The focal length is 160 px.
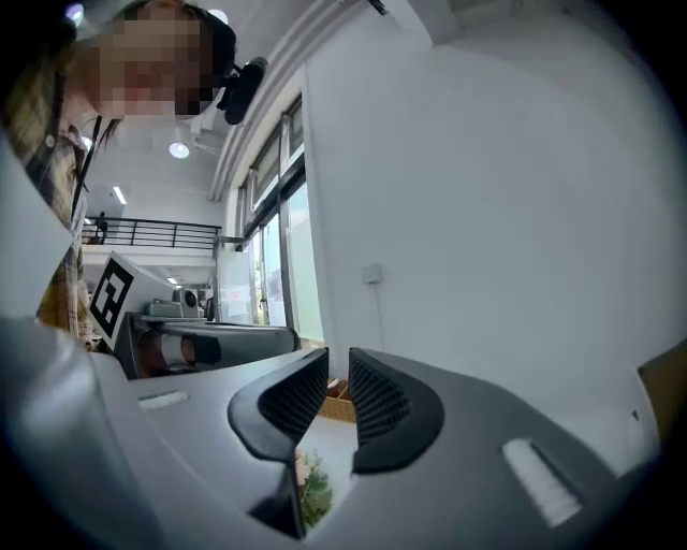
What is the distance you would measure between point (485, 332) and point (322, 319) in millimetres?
772

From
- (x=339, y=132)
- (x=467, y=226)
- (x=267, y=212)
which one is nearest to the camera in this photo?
(x=467, y=226)

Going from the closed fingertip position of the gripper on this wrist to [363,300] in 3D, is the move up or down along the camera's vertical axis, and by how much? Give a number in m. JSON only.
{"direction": "down", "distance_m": 0.089}

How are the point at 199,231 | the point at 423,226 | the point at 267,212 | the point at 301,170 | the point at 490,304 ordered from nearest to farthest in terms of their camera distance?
the point at 490,304 < the point at 423,226 < the point at 301,170 < the point at 267,212 < the point at 199,231

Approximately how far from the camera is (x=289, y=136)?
2.101 m

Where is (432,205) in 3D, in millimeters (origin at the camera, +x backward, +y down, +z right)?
(-546, -243, 345)

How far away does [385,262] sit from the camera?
0.682 meters

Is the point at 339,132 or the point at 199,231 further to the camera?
the point at 199,231

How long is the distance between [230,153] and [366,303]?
14.774ft

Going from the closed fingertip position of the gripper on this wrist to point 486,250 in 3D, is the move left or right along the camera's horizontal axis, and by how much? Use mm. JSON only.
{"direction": "right", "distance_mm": 480}

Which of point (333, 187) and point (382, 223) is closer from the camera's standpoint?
point (382, 223)

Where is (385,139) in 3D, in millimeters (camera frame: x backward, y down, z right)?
(-666, -649, 224)

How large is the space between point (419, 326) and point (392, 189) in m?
0.580

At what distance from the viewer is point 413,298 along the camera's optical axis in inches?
23.38

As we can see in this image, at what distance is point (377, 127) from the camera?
694 millimetres

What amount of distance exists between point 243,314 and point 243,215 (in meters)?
2.449

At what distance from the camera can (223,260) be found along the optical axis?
2.614 metres

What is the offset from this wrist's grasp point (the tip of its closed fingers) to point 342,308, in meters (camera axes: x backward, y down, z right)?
(-0.733, 0.150, 0.018)

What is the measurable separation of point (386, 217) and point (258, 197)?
322.5 centimetres

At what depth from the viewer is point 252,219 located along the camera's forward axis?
2.571m

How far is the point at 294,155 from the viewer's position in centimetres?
195.6

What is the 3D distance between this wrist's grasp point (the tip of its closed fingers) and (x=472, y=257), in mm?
573

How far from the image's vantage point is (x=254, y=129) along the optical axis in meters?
2.438

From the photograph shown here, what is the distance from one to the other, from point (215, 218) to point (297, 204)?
13.624 feet

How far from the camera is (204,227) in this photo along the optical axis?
3922 mm

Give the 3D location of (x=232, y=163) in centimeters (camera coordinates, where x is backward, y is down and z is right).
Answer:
(-322.1, -266.5, -271.7)

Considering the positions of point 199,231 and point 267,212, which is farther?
point 199,231
